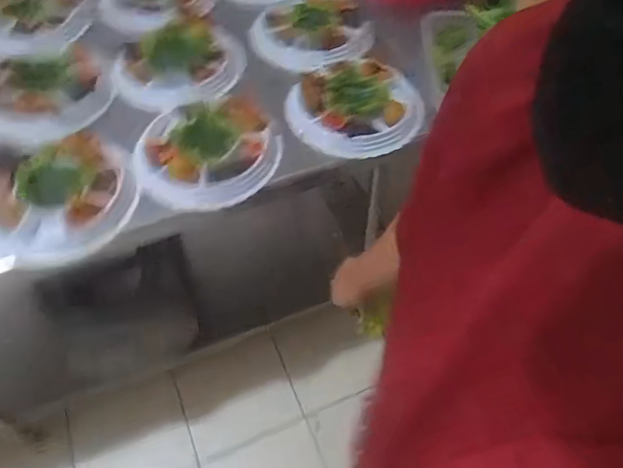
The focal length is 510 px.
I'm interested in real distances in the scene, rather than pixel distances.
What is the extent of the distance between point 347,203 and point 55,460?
0.989 metres

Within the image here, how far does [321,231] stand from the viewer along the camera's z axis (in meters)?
1.161

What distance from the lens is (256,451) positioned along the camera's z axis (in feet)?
4.410

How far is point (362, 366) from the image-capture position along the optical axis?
1443 millimetres

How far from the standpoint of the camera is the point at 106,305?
1063 mm

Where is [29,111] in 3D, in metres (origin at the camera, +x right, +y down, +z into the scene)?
(-0.457, -0.199, 0.840)

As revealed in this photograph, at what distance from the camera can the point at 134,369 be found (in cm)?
122.6

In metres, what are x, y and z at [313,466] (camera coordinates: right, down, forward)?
(0.006, 0.608, 1.329)

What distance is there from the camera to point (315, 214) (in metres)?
1.110

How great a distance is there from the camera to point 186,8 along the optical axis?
98.9cm

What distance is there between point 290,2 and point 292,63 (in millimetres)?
183

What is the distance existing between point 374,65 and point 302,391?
0.899m

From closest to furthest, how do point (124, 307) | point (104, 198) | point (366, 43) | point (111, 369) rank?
1. point (104, 198)
2. point (366, 43)
3. point (124, 307)
4. point (111, 369)

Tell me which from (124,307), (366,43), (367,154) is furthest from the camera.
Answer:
(124,307)

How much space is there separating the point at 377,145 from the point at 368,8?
1.163 ft

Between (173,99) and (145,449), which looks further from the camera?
(145,449)

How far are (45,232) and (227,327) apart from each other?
60.1 centimetres

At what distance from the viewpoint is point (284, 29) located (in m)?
0.985

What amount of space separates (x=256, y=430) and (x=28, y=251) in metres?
0.853

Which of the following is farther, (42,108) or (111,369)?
(111,369)

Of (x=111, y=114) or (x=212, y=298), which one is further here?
(x=212, y=298)

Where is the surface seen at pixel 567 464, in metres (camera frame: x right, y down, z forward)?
(0.112, 0.100, 0.218)

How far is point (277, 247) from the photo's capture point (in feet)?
3.746
